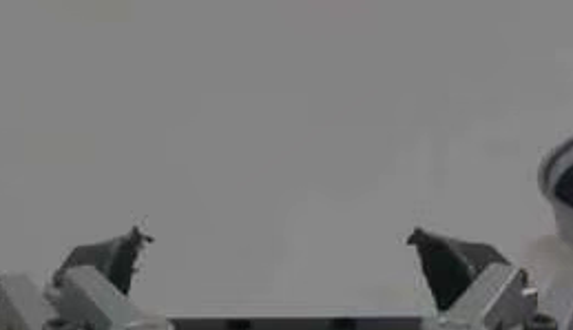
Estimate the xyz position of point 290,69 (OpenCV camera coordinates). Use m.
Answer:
(0.003, -0.081, 0.614)

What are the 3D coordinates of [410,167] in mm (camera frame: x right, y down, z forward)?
(107, 0, 648)

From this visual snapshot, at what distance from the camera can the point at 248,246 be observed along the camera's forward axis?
0.650 metres

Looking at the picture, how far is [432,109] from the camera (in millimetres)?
637

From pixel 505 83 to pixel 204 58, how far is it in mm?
261

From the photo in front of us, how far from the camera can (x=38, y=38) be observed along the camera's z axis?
58.5 centimetres

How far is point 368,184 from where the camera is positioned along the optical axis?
25.49 inches

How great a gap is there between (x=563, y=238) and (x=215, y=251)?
35.3 centimetres

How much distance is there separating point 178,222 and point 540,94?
0.335 metres

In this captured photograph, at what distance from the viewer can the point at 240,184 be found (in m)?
0.635

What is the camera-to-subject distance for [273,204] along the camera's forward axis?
25.30 inches

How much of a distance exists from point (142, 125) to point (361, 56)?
0.195 m

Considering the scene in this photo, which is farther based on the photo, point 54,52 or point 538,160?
point 538,160

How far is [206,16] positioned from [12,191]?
22.4cm

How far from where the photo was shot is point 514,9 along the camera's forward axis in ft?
2.048

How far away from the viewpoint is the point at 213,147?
624 mm

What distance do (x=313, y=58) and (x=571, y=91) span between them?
23.1cm

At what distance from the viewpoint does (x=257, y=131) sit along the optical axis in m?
0.624

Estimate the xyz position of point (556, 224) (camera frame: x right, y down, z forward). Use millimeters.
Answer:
(126, 27, 354)
